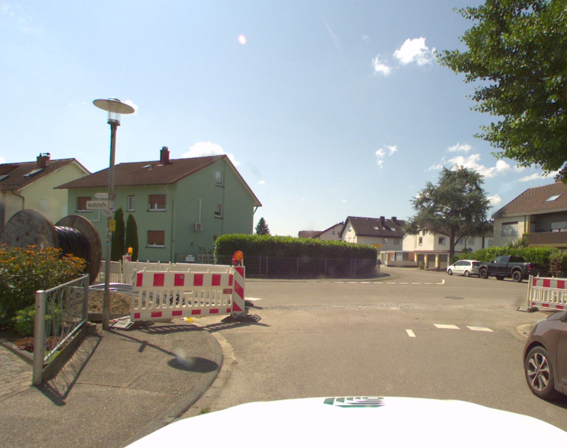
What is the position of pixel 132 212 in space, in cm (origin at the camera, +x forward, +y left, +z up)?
(3151, 1135, 72)

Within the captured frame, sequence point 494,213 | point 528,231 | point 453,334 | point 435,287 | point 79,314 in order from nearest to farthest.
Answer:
point 453,334
point 79,314
point 435,287
point 528,231
point 494,213

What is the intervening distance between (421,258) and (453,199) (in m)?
17.0

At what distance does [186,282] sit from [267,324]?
1.90 metres

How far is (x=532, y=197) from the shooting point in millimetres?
38450

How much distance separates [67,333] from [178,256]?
77.0 ft

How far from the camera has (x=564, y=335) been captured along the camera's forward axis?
10.5ft

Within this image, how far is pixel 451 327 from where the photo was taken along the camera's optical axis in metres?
7.46

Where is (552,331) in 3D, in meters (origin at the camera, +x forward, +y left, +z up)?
(3.47, -2.91, -1.14)

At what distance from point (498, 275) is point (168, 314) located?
95.7 ft

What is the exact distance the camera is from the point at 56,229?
11.5 meters

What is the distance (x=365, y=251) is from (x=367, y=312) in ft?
63.6

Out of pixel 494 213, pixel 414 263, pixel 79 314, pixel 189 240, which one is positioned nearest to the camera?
pixel 79 314

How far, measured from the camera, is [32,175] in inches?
1602

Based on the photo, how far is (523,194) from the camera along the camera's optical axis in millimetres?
41261

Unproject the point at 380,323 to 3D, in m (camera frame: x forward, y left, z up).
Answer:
(7.81, -2.18, -2.18)

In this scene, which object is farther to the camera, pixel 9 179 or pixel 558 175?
pixel 9 179

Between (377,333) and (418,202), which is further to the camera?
(418,202)

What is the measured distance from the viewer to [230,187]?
35.0 meters

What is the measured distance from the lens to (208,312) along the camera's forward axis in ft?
27.5

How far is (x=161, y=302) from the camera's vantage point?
9772mm

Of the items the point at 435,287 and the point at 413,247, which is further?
the point at 413,247

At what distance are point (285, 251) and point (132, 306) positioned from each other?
15406 mm
